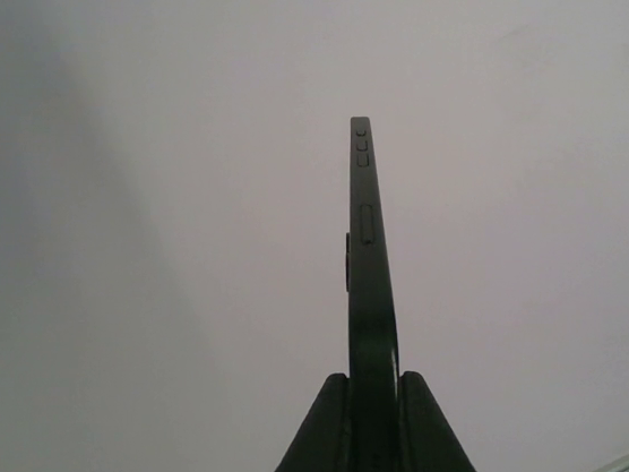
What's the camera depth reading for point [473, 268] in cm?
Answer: It's 54.2 cm away.
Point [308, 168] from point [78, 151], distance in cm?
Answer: approx 21.5 cm
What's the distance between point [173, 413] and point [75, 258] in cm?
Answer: About 19.5 cm, straight-line.
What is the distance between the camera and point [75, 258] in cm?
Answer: It's roughly 50.3 cm from the lens.
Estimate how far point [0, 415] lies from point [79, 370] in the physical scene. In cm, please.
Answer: My estimate is 9.0 cm.
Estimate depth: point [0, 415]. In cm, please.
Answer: I'd estimate 53.3 cm.
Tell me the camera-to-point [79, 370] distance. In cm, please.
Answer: 53.0 cm or so.
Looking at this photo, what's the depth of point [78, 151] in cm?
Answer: 48.0 cm from the camera.
